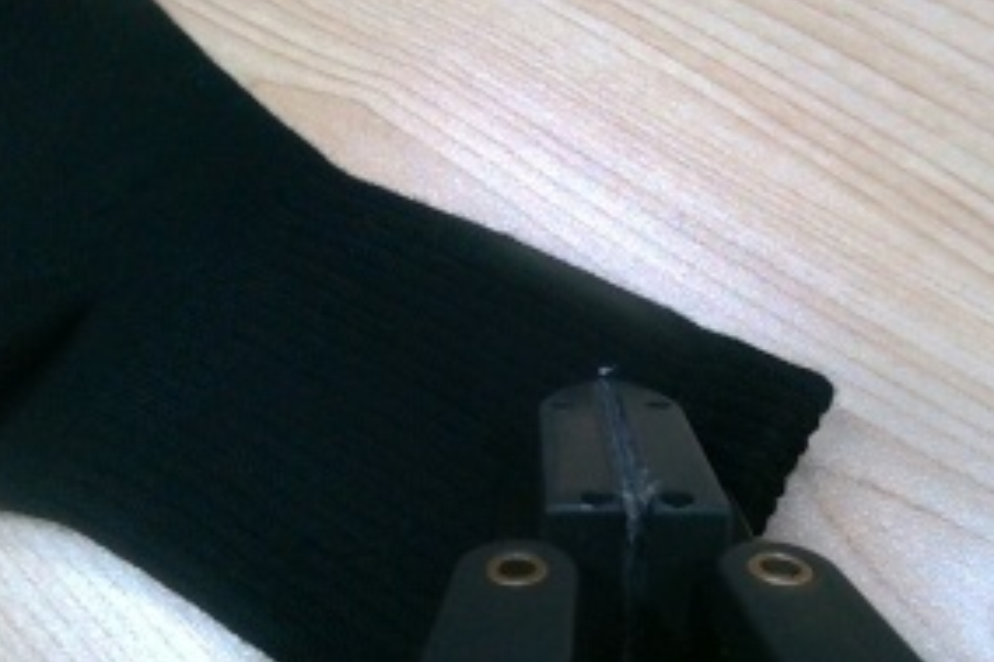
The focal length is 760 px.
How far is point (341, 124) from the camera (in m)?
0.147
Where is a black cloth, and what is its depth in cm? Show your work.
Pixel: (187, 352)
Opposite edges: (148, 567), (324, 163)
Size in the image = √((324 − 148)² + (567 − 163)²) = 441 px
True size ≈ 7.7 cm
Depth = focal length × true size ÷ size in the image = 760 × 7.7 ÷ 441 = 13.3 cm
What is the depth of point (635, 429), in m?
0.091
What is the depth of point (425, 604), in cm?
9.0
